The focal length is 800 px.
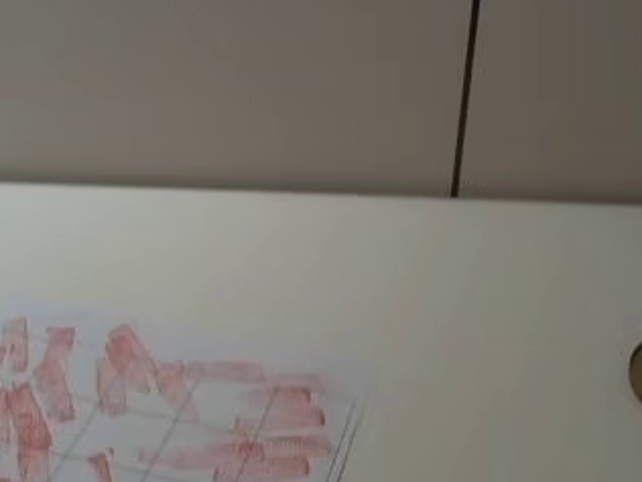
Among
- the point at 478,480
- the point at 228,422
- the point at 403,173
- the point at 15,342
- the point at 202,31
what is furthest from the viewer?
the point at 403,173

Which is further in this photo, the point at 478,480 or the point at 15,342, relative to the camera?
the point at 15,342

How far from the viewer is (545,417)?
1.190ft

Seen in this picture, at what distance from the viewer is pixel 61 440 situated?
35.3 cm

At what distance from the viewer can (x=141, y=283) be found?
1.419 ft

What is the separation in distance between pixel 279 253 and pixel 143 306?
0.267 ft

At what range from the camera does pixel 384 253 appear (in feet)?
1.487

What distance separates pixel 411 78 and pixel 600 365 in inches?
7.83

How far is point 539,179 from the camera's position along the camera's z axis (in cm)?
51.3

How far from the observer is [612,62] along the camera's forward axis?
463mm

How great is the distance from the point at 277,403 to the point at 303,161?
0.193 meters

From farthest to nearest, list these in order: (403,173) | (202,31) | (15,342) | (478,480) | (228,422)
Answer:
1. (403,173)
2. (202,31)
3. (15,342)
4. (228,422)
5. (478,480)

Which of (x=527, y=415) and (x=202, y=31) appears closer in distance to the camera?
(x=527, y=415)

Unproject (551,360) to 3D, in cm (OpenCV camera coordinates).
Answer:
(11.5, 6.0, 39.0)

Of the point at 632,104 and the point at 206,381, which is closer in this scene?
the point at 206,381

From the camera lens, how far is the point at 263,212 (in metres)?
0.482

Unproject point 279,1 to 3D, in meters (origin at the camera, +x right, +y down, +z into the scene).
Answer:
(-0.022, -0.130, 0.455)

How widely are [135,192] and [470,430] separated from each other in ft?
0.842

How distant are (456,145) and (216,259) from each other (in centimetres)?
16.7

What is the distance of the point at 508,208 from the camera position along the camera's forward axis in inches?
19.15

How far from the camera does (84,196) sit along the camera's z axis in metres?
0.494

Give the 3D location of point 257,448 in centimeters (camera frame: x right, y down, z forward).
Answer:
(-2.8, 9.2, 34.9)

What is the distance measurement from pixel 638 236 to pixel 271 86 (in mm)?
234
